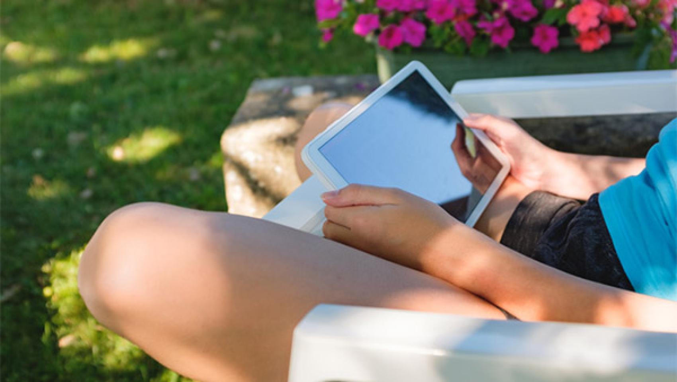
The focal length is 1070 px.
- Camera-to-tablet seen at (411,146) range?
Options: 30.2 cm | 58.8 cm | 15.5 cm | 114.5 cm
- 114.5 cm
